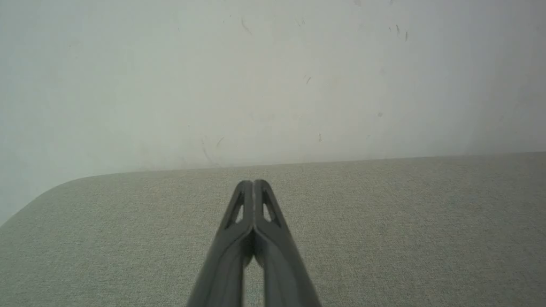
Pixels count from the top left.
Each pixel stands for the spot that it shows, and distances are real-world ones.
So how far is the spot at (301,198) from the spot at (499,138)?
=> 543 mm.
How far is the spot at (395,114) from me, looking through this camera?
=> 564 mm.
How far into the scene is the spot at (35,160), counting from the camera?
=> 574 mm.
Has the spot at (499,138) got more than 400 mm of space between it and the camera? Write 1 for yes and 0 for no.
=> 1
I need the actual distance from the spot at (358,140) to the spot at (303,148), not the on-screen one.
=> 123 mm.
Camera-to-spot at (358,140) range?
=> 592 mm.
